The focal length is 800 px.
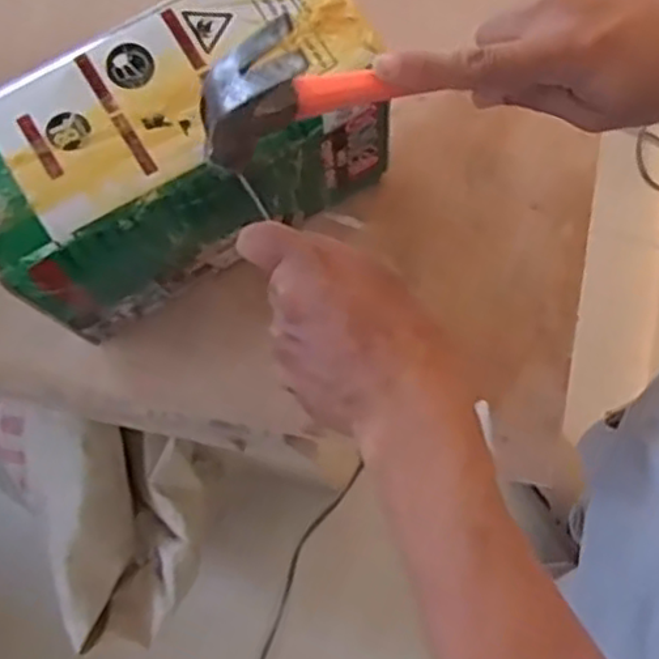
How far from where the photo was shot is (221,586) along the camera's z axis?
48.58 inches

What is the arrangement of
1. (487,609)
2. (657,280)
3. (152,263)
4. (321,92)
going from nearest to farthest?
(487,609)
(321,92)
(152,263)
(657,280)

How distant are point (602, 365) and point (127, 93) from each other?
1082mm

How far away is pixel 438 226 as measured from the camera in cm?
55.0

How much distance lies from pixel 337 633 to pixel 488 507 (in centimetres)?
97.0

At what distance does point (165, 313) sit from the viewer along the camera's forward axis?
0.535 meters

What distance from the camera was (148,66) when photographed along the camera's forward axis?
16.83 inches

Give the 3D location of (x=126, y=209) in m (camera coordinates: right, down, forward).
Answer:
(-0.102, -0.062, 0.416)

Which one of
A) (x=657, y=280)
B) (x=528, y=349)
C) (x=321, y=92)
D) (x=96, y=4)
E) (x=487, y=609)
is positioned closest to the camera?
(x=487, y=609)

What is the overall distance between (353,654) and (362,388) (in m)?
0.967

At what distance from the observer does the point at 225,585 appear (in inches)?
48.58

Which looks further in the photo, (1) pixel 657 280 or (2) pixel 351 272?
(1) pixel 657 280

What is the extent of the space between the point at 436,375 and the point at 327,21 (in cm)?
20.9

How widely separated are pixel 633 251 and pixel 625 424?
2.802ft

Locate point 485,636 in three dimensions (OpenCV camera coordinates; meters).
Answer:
(0.058, 0.111, 0.299)

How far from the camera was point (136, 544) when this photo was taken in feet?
3.188

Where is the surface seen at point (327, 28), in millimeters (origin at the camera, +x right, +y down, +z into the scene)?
(-1, -165, 427)

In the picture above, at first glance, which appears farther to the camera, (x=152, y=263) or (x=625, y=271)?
(x=625, y=271)

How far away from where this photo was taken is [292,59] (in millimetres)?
306

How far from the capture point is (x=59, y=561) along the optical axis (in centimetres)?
92.0

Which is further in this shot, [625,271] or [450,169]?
[625,271]

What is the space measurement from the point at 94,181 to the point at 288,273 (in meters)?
0.114

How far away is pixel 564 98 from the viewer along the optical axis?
0.355 meters
